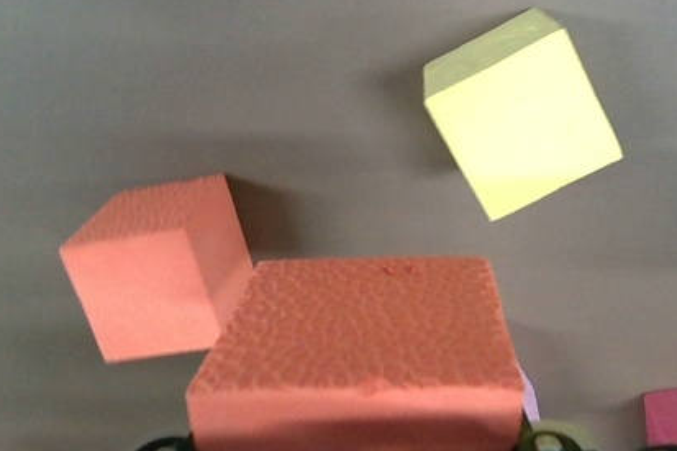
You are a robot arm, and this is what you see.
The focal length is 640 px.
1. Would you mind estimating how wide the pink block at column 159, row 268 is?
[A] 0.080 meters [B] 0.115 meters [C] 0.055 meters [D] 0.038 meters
A
